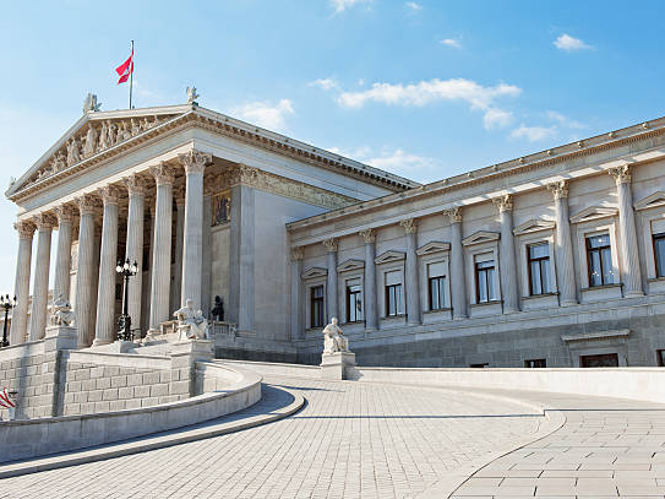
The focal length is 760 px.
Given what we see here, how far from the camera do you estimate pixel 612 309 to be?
30.6m

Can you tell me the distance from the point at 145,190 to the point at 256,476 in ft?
124

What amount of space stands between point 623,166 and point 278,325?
68.0 feet

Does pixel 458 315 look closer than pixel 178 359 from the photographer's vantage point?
No

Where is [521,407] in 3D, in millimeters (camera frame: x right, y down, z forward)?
(4397, 3683, 17689)

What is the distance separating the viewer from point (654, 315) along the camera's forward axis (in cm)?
2937

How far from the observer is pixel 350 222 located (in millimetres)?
42040

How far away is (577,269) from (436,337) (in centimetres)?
756

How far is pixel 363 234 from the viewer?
4136 cm

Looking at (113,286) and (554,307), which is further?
(113,286)

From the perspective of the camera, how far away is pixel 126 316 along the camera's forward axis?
3752cm

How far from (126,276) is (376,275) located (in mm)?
13093

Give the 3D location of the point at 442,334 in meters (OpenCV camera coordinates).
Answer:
(5.28, 4.05, 36.29)

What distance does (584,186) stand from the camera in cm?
3277

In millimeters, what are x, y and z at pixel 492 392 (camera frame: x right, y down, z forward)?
(4588, 4098, 21690)

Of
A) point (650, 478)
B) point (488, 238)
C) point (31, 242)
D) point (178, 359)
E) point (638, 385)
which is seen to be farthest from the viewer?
point (31, 242)

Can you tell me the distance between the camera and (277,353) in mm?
41885

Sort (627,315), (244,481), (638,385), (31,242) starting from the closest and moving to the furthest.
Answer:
1. (244,481)
2. (638,385)
3. (627,315)
4. (31,242)

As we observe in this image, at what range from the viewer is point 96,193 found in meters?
47.7

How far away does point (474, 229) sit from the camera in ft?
121

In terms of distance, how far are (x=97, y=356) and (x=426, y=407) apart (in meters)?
15.0

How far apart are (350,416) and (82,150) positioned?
38742mm

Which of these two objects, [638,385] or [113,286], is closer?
[638,385]
